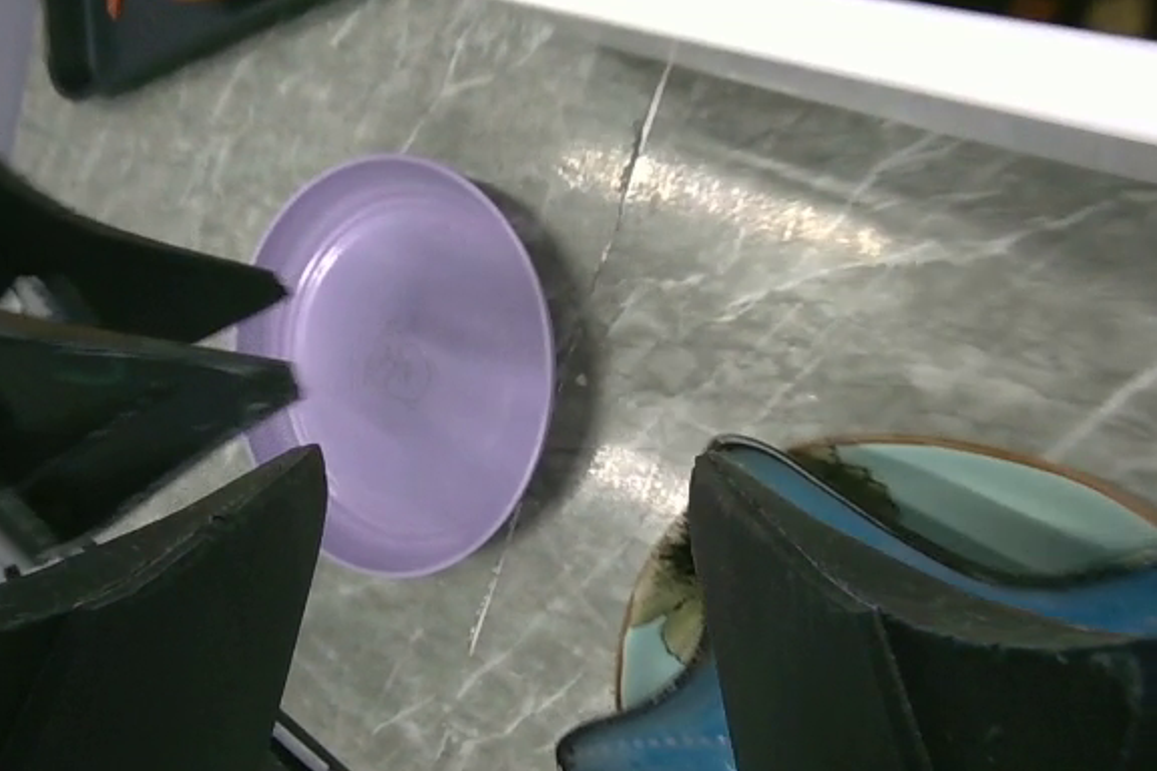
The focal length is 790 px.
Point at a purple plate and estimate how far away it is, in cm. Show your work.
Position in the image: (414, 334)
Opposite edges: (395, 157), (395, 575)
Size in the image = 575 - 157 = 418 px
Actual size: about 19.7 cm
Depth = focal length * actual size / size in the image = 790 * 19.7 / 418 = 37.2 cm
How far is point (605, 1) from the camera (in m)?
0.151
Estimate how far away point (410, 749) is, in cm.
40.6
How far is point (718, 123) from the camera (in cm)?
31.1
